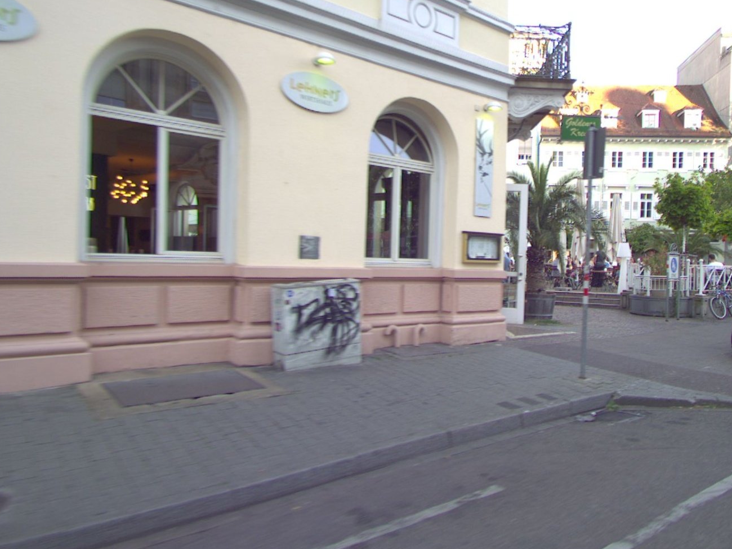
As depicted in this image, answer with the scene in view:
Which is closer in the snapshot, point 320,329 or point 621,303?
point 320,329

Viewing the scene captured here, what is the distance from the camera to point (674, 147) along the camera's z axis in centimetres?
4204

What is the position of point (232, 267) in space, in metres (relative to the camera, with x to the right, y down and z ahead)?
(-1.67, -0.09, 7.32)

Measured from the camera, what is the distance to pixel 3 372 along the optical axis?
18.9 feet

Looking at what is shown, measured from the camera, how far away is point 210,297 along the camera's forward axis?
7.22m

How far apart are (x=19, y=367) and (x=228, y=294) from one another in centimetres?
230

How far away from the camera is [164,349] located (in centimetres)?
687

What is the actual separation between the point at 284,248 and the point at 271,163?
1052mm

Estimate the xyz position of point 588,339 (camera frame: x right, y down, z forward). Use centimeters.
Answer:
(404, 115, 980)

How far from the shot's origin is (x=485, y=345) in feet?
29.0

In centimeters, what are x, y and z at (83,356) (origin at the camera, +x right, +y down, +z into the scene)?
(-290, 81, 615)

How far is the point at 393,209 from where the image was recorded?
10.8 m

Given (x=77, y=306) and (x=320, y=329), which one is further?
(x=320, y=329)

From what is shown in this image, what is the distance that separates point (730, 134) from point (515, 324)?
132ft

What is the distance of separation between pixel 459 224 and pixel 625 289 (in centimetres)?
961

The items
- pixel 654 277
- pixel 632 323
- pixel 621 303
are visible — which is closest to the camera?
pixel 632 323

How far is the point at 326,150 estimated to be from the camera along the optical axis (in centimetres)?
777

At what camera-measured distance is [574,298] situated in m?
17.5

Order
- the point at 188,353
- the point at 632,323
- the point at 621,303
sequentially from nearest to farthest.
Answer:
the point at 188,353, the point at 632,323, the point at 621,303

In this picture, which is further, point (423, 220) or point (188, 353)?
point (423, 220)

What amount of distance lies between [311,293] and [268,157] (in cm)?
174

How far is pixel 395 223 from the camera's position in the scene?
9.05 m

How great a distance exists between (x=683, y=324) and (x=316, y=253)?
9.20m
